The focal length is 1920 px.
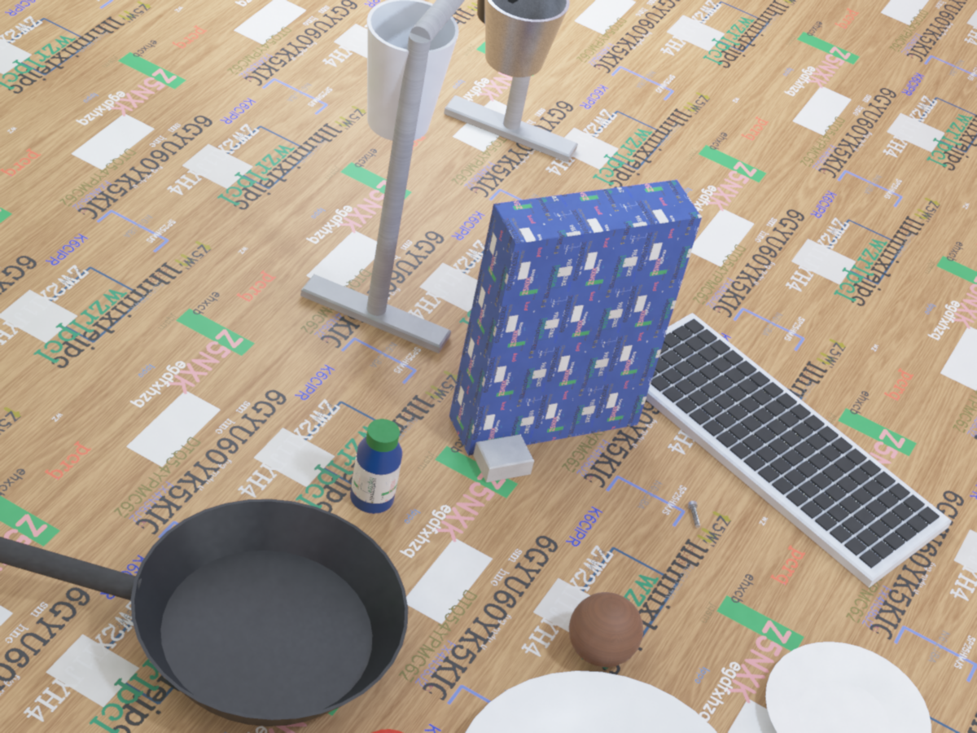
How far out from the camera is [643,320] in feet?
6.028

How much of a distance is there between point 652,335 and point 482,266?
195 millimetres

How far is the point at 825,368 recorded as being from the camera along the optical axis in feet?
6.764

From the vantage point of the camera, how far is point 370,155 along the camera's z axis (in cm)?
219.6

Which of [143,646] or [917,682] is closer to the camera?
[143,646]

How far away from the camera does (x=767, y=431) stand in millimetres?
1955

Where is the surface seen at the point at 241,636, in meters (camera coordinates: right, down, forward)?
(-0.217, 0.237, 1.687)

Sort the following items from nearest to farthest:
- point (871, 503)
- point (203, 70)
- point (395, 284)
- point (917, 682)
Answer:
point (917, 682) → point (871, 503) → point (395, 284) → point (203, 70)

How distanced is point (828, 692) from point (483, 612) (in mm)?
322

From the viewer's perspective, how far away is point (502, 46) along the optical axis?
194.3 centimetres

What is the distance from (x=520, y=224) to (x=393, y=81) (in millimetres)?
200

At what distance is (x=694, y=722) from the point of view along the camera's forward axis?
167.6cm

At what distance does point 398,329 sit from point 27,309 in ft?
1.231

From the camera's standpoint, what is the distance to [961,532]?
1.921 metres

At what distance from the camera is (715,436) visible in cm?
194.2

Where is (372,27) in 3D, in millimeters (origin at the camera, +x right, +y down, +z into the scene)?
(-109, -319, 1808)

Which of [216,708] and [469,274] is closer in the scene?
[216,708]
